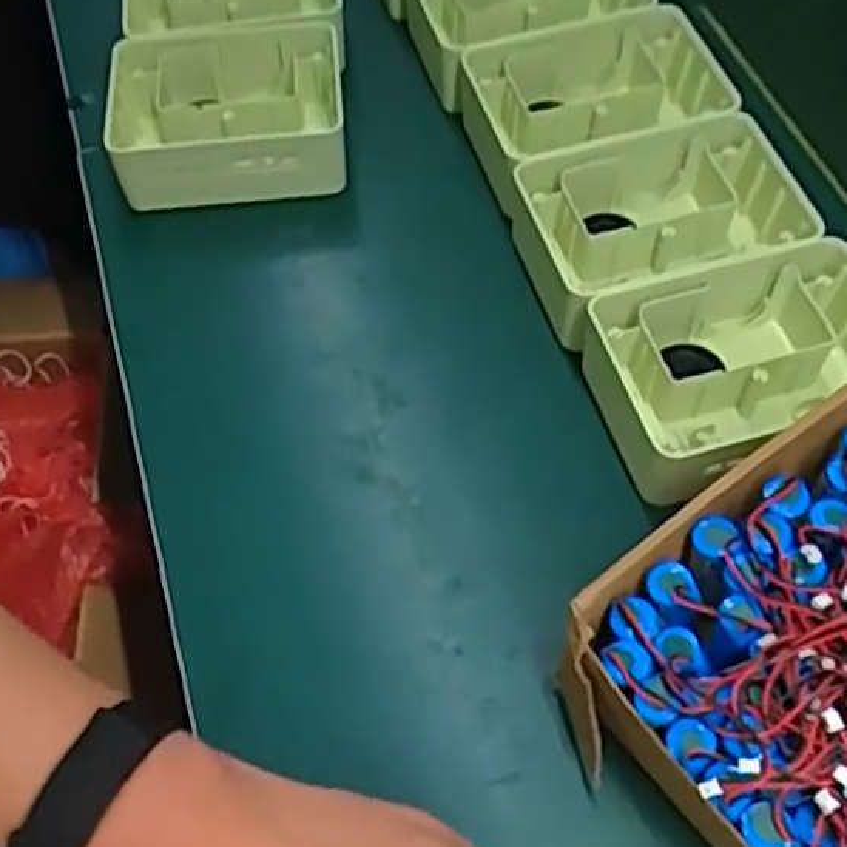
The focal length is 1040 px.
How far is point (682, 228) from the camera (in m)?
0.55
